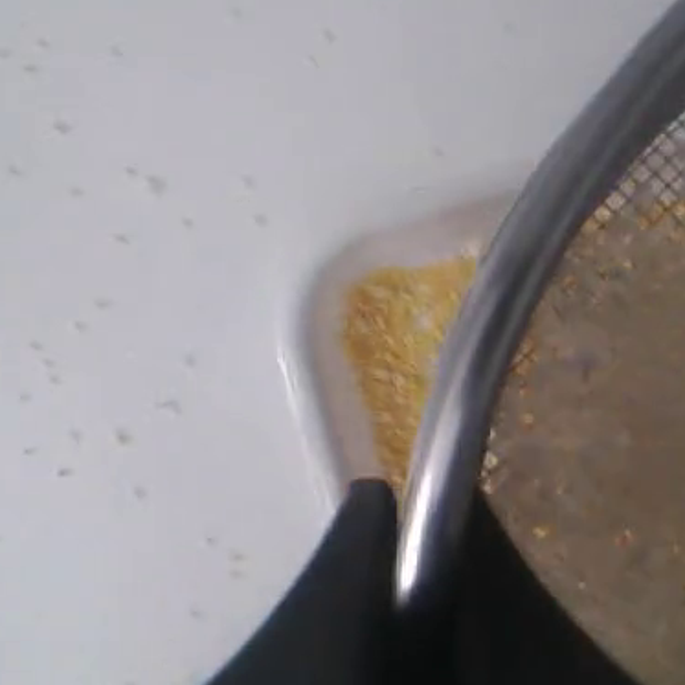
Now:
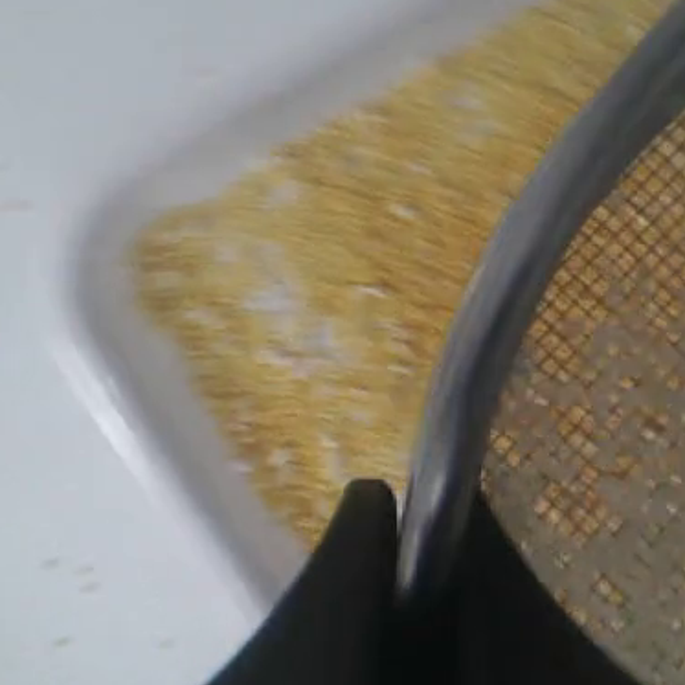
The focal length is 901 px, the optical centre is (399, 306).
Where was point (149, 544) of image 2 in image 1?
[276, 542]
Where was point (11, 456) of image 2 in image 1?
[188, 429]
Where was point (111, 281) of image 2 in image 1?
[322, 312]
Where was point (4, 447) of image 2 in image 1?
[185, 419]
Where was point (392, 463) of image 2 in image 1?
hidden
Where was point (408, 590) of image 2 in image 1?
on the gripper
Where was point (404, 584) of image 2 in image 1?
on the gripper
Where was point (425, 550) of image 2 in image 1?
on the gripper
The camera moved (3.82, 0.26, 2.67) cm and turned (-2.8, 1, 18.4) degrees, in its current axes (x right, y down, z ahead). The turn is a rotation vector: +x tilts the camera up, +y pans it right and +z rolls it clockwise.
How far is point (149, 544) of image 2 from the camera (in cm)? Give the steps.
In image 1: (276, 542)
Lens distortion: small
With the camera's turn undone = (276, 542) rotated by (2.8, -1, -18.4) degrees = (335, 525)
Disparity in x = 335 - 149 = 186 px
Pixels from centre = 335 - 399 = -64 px
Depth = (focal length * move right - pixels from centre * move ahead) / disparity = (901 * 3.82 - (-64) * 2.67) / 186 = (3441.82 - (-170.88)) / 186 = 3612.7 / 186 = 19.4 cm
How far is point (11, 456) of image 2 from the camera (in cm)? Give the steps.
In image 1: (188, 429)
Lens distortion: small
With the camera's turn undone = (188, 429) rotated by (2.8, -1, -18.4) degrees = (216, 448)
Disparity in x = 216 - 11 = 205 px
Pixels from centre = 216 - 399 = -183 px
Depth = (focal length * move right - pixels from centre * move ahead) / disparity = (901 * 3.82 - (-183) * 2.67) / 205 = (3441.82 - (-488.61)) / 205 = 3930.43 / 205 = 19.2 cm
